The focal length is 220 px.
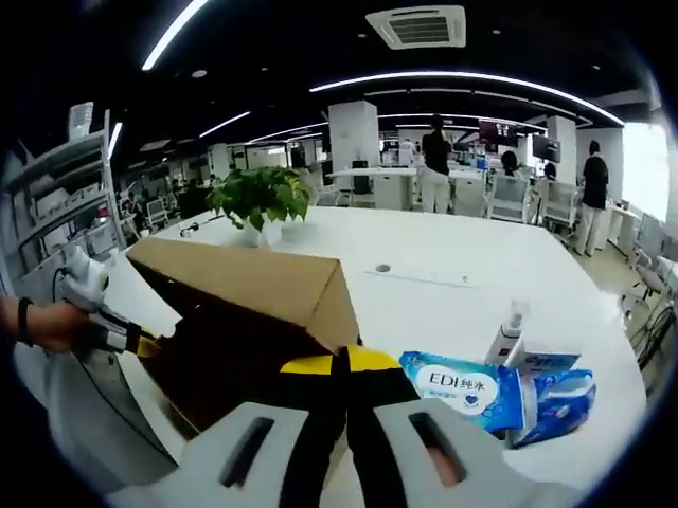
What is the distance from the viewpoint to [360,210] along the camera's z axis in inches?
43.55

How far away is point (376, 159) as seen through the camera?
5293mm

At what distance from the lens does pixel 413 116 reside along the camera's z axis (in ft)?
16.75

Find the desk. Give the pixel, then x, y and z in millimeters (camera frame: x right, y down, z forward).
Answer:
(445, 265), at (278, 40, 543)

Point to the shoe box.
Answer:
(249, 318)

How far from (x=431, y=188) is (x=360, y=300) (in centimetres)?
246.2

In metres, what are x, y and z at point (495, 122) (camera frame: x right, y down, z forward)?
(2.019, -1.667, 2.023)

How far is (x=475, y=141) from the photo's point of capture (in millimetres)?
4631

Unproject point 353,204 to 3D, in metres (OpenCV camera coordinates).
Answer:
(0.251, -0.859, 4.172)

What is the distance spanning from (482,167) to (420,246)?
4.66m

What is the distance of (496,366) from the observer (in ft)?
0.69

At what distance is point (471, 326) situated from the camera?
33.6cm

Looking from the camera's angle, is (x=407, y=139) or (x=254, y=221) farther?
(x=407, y=139)

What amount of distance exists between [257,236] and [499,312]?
751 millimetres

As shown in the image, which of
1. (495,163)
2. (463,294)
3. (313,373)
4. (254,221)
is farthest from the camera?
(495,163)

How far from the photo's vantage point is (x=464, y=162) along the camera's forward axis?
174.65 inches

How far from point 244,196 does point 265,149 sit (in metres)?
5.70

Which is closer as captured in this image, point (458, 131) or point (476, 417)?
point (476, 417)

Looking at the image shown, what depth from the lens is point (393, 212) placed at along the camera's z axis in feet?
3.41
